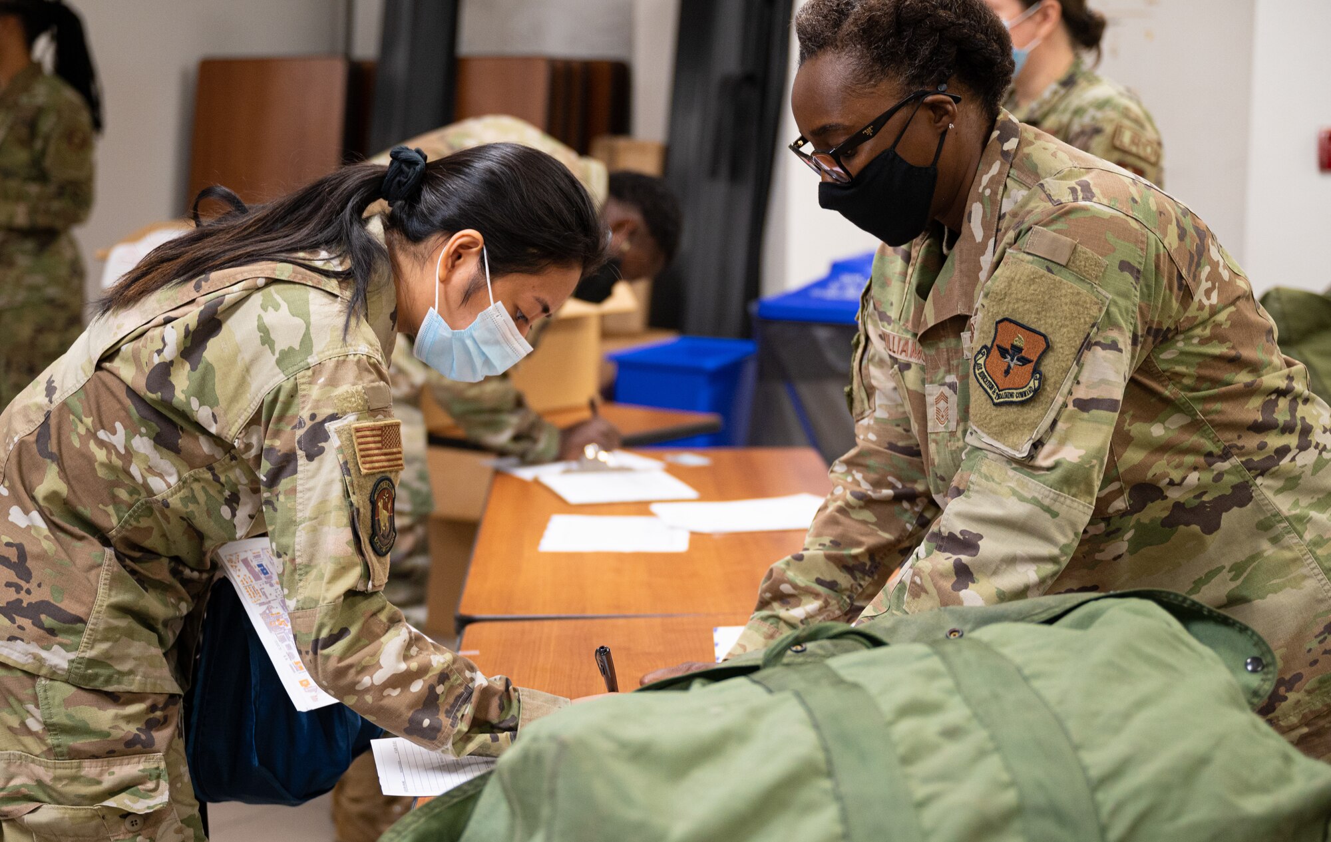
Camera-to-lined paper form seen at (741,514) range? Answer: 2.4 m
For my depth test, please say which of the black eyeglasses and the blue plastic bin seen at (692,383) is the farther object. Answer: The blue plastic bin
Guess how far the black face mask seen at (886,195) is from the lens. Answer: 1.6 m
